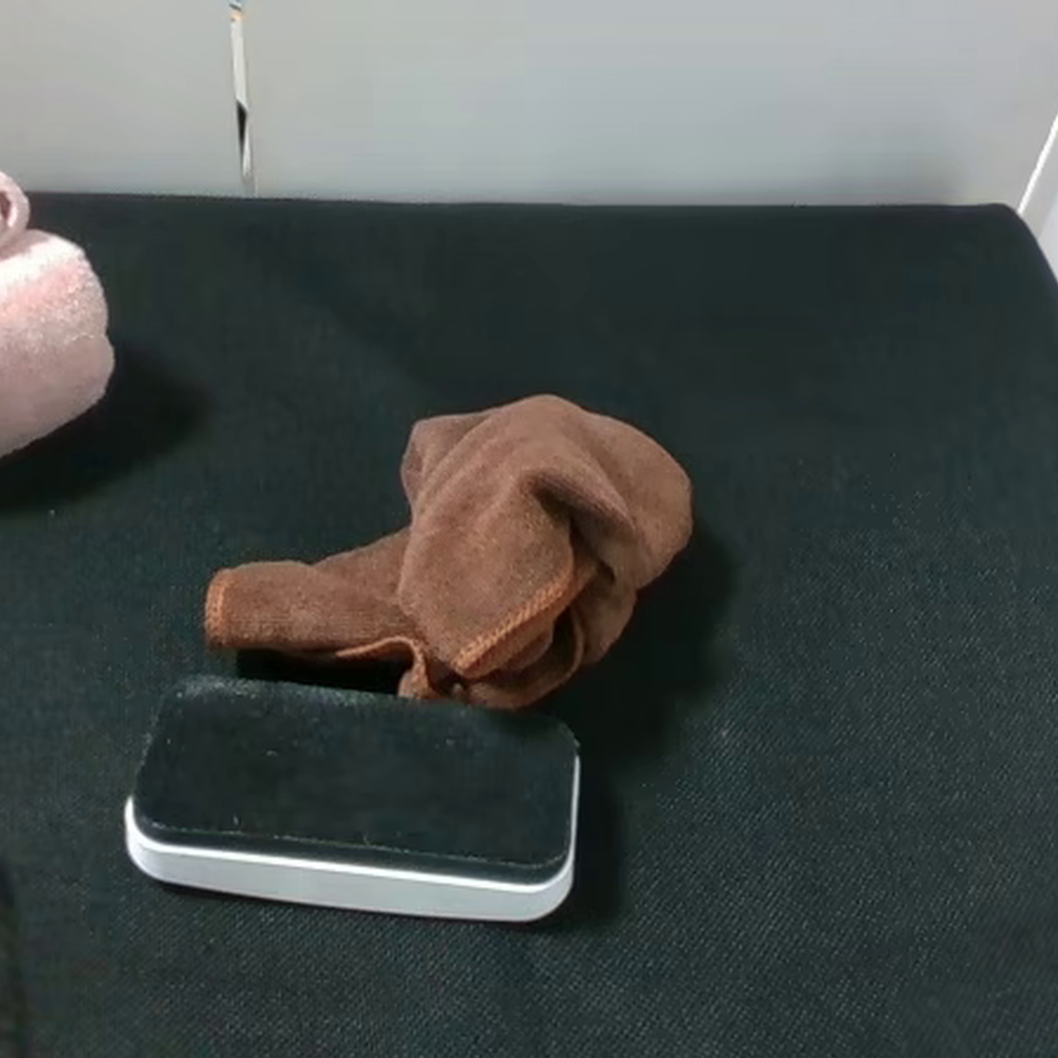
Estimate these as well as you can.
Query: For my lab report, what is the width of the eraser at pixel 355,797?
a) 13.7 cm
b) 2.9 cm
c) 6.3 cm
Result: c) 6.3 cm
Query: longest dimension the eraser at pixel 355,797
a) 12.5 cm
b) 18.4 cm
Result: a) 12.5 cm
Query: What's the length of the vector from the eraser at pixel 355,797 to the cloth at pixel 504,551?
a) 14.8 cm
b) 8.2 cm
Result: b) 8.2 cm
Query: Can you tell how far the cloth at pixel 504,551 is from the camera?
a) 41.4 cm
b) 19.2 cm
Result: a) 41.4 cm
